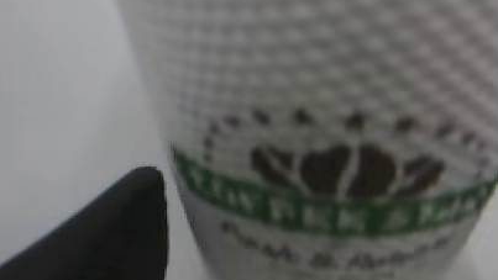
[INFO] pixel of the paper cup: (361, 46)
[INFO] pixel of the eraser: no eraser visible
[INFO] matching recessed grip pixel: not found
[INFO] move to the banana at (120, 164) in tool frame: not in this picture
